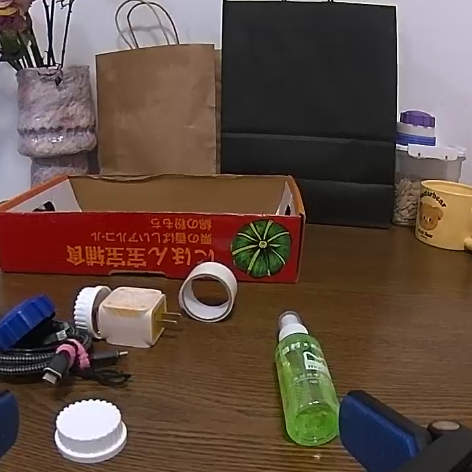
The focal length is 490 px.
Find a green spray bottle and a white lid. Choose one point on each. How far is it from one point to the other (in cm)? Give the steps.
Green spray bottle: at (306, 389), depth ~ 26.5 cm
White lid: at (91, 429), depth ~ 25.9 cm
Offset in the image plane ~ 12.2 cm
Depth offset = 26.5 - 25.9 = 0.6 cm
Distance = sqrt(offset in the image plane**2 + depth offset**2) = sqrt(12.2**2 + 0.6**2) = 12.2 cm
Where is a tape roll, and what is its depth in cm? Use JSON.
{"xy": [210, 300], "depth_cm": 44.0}
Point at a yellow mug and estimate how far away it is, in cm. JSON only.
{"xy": [451, 214], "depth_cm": 56.9}
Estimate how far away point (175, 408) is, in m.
0.303
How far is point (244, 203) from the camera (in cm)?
68.8
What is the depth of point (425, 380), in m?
0.315
